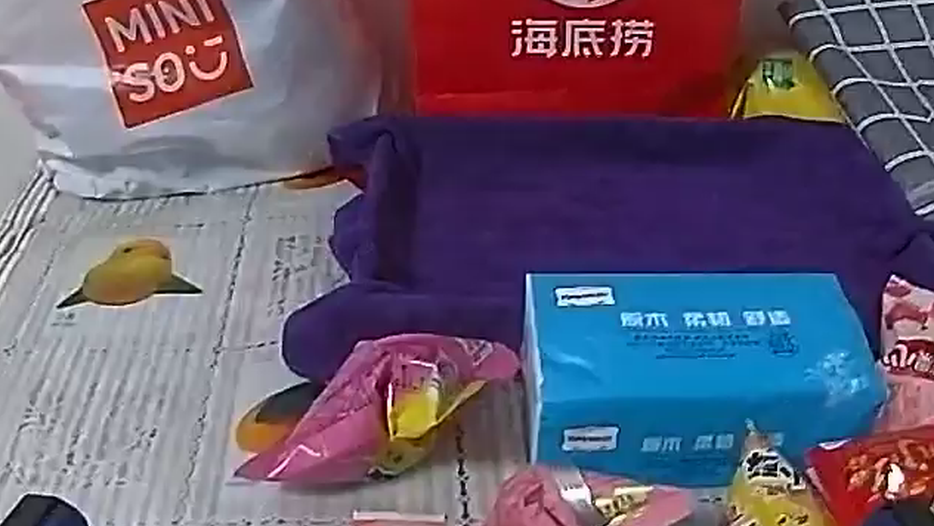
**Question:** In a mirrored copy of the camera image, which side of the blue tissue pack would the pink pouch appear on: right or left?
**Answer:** right

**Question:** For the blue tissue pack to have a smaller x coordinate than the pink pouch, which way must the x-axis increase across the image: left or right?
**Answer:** left

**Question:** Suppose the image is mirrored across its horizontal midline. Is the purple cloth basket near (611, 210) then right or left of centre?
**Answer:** right

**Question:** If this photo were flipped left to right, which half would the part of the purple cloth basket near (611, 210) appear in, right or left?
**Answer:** left

